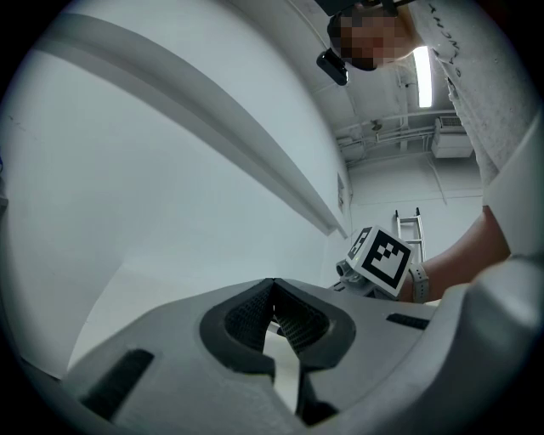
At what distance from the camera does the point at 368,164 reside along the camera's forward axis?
6.247 ft

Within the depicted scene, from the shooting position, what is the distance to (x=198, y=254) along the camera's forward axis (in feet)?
1.493

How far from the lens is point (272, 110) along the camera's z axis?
592 mm

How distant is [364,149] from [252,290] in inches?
97.78

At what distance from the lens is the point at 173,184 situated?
0.401m

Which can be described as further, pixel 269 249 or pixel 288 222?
pixel 288 222

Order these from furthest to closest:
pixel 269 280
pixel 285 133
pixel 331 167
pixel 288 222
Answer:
pixel 331 167, pixel 288 222, pixel 285 133, pixel 269 280

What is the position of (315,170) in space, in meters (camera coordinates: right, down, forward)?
(0.335, -0.364, 0.944)

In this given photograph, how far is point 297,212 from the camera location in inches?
39.13

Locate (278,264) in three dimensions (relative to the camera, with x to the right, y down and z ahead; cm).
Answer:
(3.5, 31.2, 80.2)

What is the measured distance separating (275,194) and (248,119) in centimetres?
46.3

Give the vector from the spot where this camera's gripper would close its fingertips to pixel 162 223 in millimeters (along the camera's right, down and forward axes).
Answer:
(-394, -31, 259)

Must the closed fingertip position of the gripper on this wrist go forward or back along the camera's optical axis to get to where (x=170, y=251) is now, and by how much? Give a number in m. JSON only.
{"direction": "forward", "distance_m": 0.269}

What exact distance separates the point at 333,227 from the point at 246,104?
149.9cm

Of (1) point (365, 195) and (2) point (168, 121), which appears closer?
(2) point (168, 121)

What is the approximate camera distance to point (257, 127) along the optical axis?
21.38 inches

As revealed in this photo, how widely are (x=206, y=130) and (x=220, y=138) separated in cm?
7.9

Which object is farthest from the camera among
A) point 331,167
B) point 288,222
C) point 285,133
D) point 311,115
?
point 331,167

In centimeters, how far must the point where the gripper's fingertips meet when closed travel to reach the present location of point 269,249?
66.0

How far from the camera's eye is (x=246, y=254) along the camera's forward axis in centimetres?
62.5

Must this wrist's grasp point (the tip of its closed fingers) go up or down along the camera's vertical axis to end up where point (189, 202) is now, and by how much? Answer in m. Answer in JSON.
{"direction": "up", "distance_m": 0.108}

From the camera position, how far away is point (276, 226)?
80.8cm

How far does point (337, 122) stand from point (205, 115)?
5.743 feet

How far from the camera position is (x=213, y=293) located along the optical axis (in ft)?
0.242

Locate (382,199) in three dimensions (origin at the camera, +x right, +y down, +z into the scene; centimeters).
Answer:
(168.9, -27.3, 162.7)

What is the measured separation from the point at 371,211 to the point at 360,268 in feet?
6.995

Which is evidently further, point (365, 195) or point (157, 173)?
point (365, 195)
